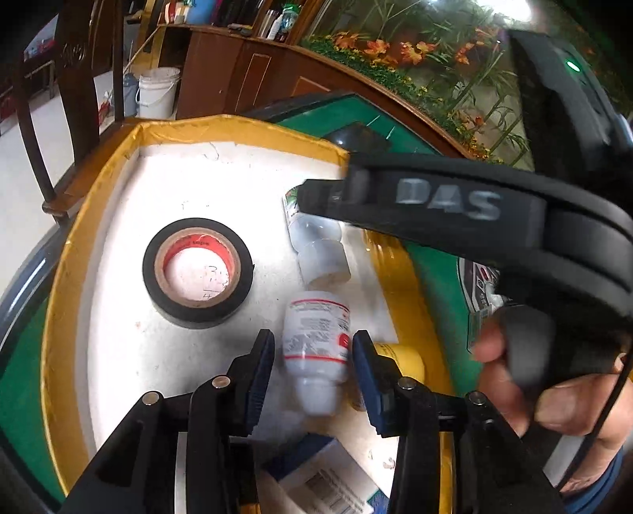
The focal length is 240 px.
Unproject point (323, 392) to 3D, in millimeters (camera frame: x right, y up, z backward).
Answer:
(4, -50, -93)

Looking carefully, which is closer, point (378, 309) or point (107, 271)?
point (107, 271)

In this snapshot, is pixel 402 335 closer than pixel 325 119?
Yes

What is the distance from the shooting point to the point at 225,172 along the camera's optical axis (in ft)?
0.532

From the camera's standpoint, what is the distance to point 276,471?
8.2 cm

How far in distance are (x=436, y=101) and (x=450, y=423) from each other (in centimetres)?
136.4

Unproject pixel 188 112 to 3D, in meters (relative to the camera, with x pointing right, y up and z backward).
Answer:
(-0.807, 1.046, -1.170)

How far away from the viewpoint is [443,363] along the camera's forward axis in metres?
0.120

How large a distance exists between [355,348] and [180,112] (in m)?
1.788

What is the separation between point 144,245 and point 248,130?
4.19 inches

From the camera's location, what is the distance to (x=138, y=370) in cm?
8.9

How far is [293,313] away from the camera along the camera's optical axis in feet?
0.365

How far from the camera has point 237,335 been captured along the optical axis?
4.81 inches

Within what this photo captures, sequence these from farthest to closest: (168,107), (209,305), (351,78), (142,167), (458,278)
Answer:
(168,107)
(351,78)
(458,278)
(142,167)
(209,305)

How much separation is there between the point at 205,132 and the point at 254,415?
0.173 meters

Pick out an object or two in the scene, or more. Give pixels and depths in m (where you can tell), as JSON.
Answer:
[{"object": "white red-labelled bottle", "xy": [317, 336], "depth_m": 0.101}, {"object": "yellow-rimmed white tray", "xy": [99, 185]}, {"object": "black tape roll", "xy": [198, 272], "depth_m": 0.122}, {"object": "blue-white box", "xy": [321, 479], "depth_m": 0.076}]

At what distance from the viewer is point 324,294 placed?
11.3 cm

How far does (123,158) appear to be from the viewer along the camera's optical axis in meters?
0.106
